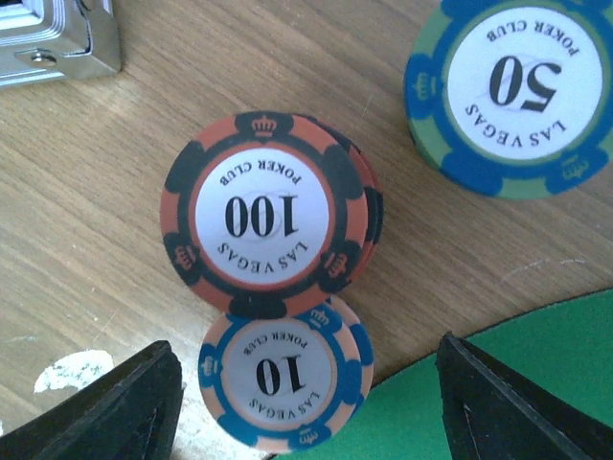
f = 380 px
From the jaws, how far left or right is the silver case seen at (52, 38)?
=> Should be 2.4 inches to the left.
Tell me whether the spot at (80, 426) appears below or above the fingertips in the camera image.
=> In the camera image, the spot at (80, 426) is below the fingertips.
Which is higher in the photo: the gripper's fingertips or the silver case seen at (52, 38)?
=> In the photo, the silver case seen at (52, 38) appears higher than the gripper's fingertips.
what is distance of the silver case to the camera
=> Close to 3.4 inches.
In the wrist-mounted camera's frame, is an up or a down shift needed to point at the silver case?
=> Up, toward the silver case.
